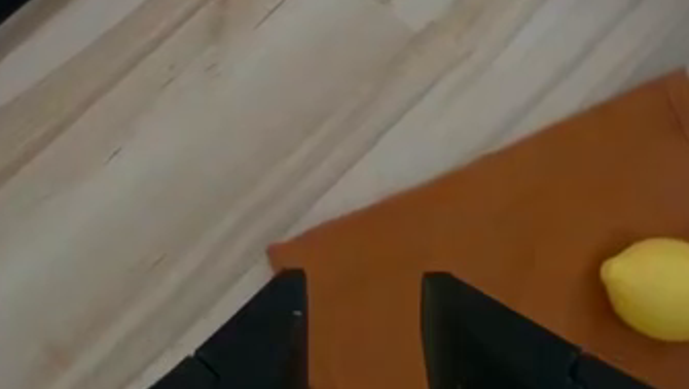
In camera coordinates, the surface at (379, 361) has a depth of 29 cm.
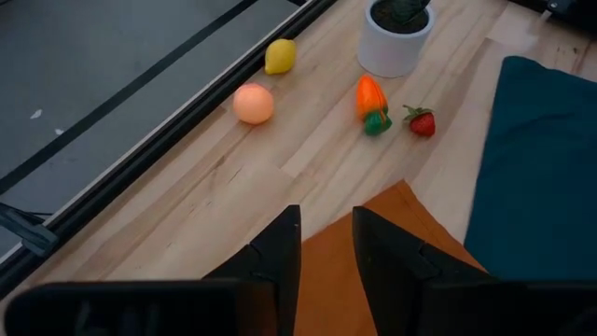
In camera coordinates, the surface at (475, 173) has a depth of 38 cm.
